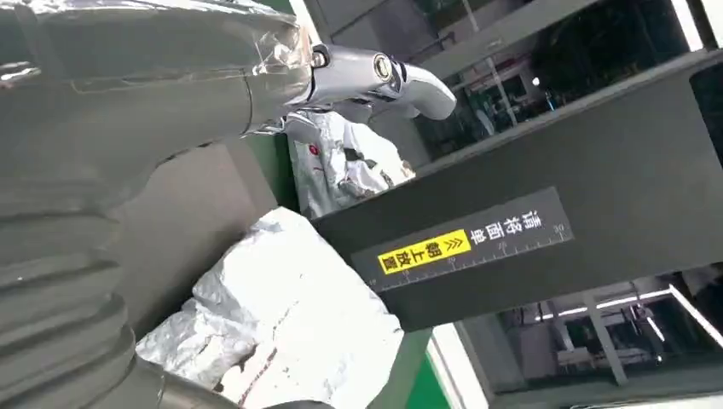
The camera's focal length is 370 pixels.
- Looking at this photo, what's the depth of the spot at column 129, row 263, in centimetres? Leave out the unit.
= 26.6
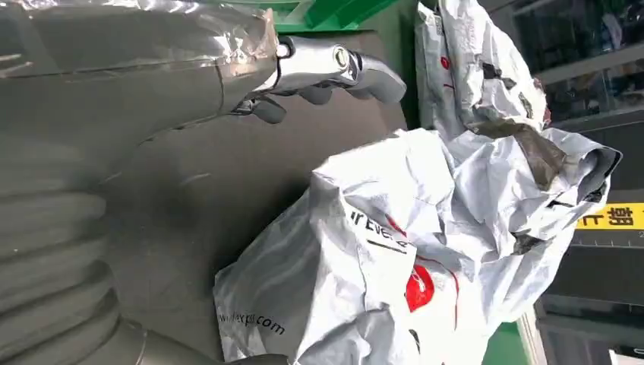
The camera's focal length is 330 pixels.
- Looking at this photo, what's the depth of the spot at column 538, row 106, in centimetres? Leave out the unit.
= 44.5
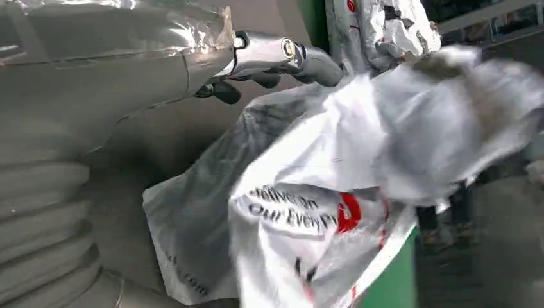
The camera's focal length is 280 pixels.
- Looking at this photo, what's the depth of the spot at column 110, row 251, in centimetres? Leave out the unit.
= 16.3
